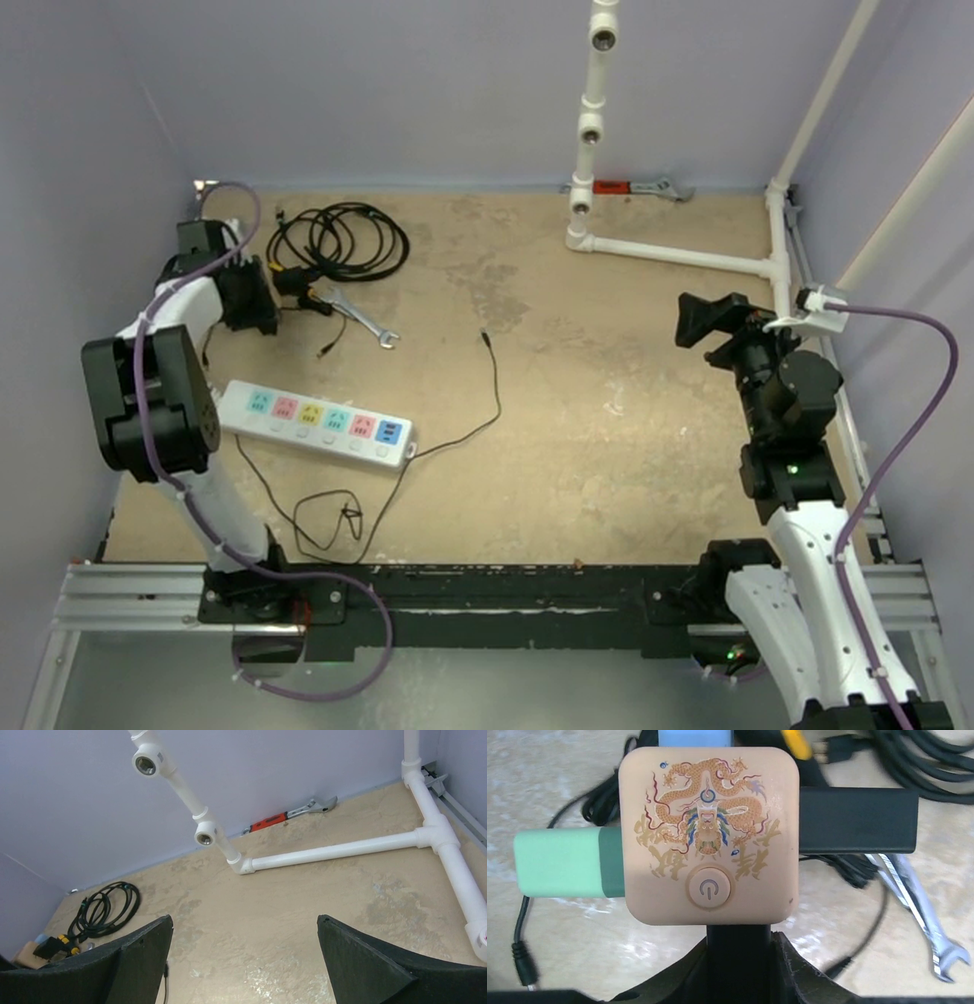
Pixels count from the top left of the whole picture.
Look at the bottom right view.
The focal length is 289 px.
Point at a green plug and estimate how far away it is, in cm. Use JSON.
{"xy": [561, 863], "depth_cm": 10.5}
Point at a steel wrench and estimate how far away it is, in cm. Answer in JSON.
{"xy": [915, 913], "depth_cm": 21.7}
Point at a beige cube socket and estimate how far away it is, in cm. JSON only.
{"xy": [709, 832], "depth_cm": 8.9}
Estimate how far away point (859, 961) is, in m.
0.22
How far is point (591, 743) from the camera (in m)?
0.15
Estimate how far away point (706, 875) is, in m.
0.09
